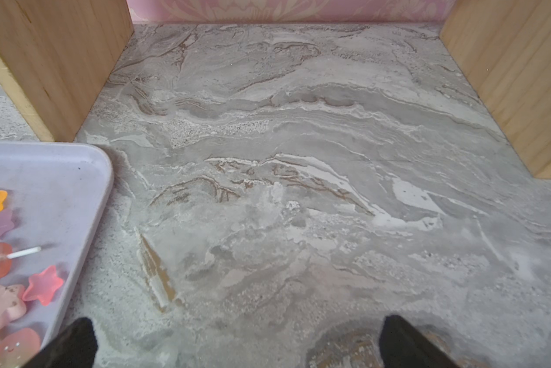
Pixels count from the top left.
teleop check: sideways distance from claw to the lilac tray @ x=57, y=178 in centimetres? Answer: left: 13.9 centimetres
Quick check: fingertips to the lilac tray, along the approach axis, how far in centimetres? Answer: 13.6 centimetres
